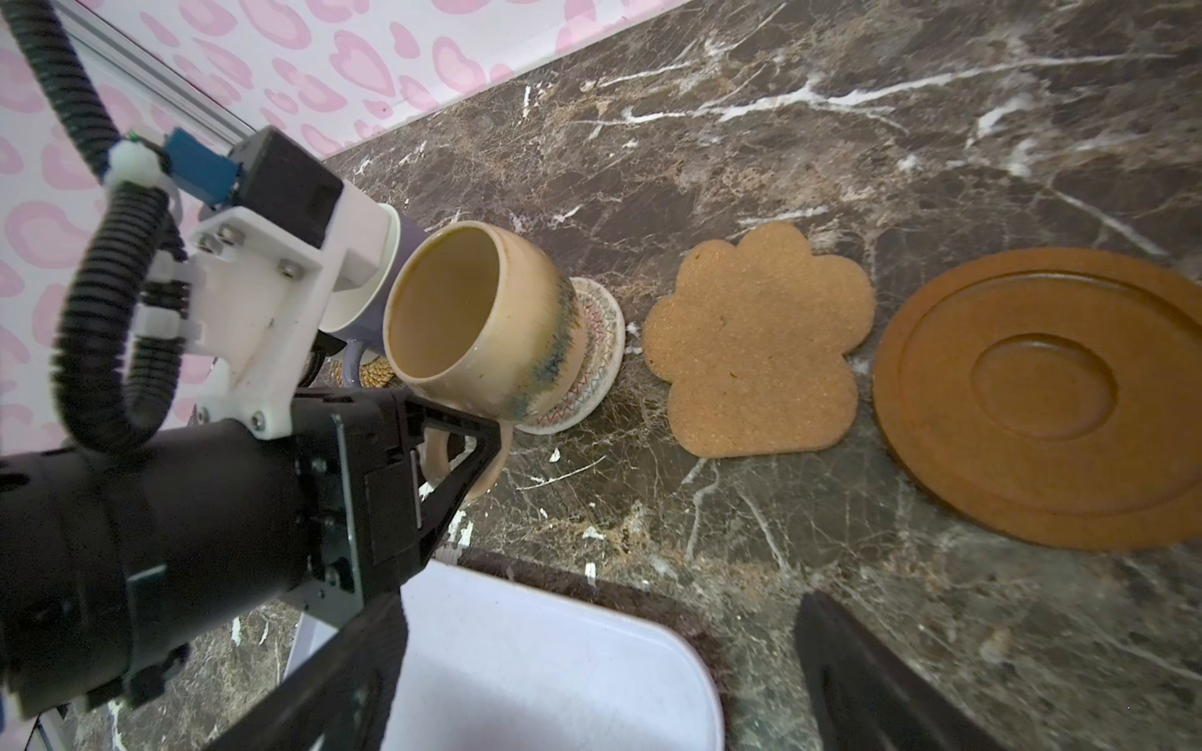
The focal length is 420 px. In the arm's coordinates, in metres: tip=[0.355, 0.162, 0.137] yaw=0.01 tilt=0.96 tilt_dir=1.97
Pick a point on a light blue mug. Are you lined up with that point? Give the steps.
Light blue mug: pixel (352, 319)
Going straight down, the gripper lands at: (726, 586)
Offset right in the image ≈ -0.181 m
Offset up in the image ≈ 0.137 m
Image right, in the arm's axes = (cos(yaw), sin(yaw)) = (cos(0.01), sin(0.01)) = (1.000, 0.010)
Image up, in the arm's axes = (-sin(yaw), cos(yaw)) = (-0.010, 1.000)
Move = offset right × image right + offset up × image up = -0.181 × (1.000, 0.010) + 0.137 × (-0.010, 1.000) = (-0.182, 0.135) m
Target = tip + move = (0.355, 0.162) + (-0.182, 0.135) = (0.173, 0.297) m
Length of the move = √((-0.182)² + 0.135²) = 0.227 m
Lined up (within 0.02 m)? 0.227 ≥ 0.02, so no
